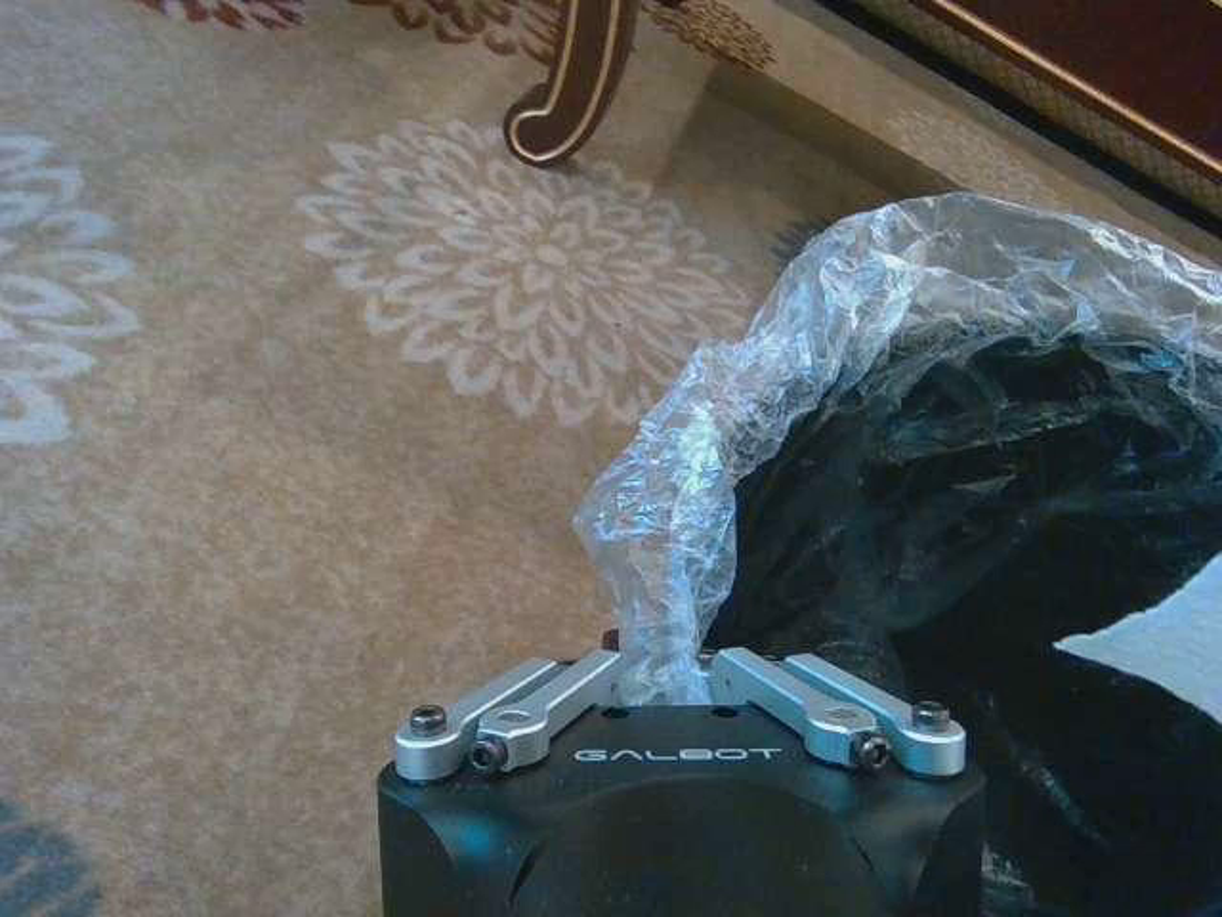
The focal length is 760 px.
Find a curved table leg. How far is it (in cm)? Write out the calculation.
Position in the image: (554, 119)
Edge pixels: (551, 66), (610, 96)
Size in the image = sqrt((610 - 551)^2 + (96 - 66)^2) = 66 px
Actual size: about 6.8 cm
Depth = focal length * actual size / size in the image = 760 * 6.8 / 66 = 78.3 cm
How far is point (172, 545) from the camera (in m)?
0.44
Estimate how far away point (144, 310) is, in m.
0.53
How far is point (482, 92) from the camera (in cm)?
89.2
